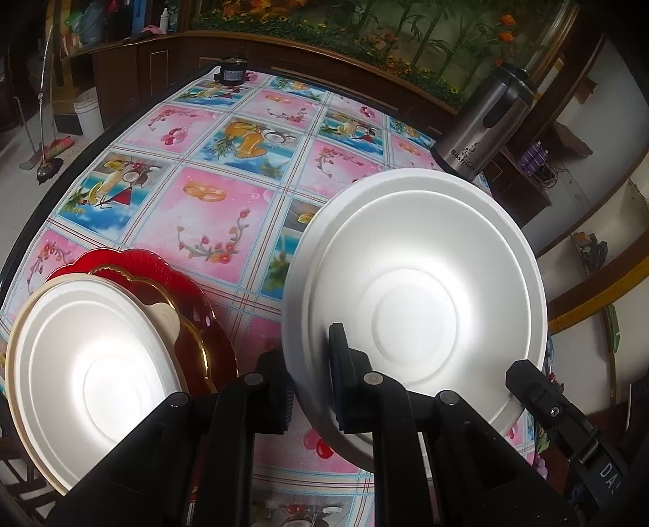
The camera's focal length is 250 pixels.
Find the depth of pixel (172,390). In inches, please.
approximately 3.4 in
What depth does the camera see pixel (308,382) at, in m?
approximately 0.083 m
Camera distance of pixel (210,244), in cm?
approximately 23.3 cm
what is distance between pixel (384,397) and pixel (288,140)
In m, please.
approximately 0.368 m
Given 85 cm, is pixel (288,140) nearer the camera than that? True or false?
true
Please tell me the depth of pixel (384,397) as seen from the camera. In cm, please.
approximately 6.7 cm
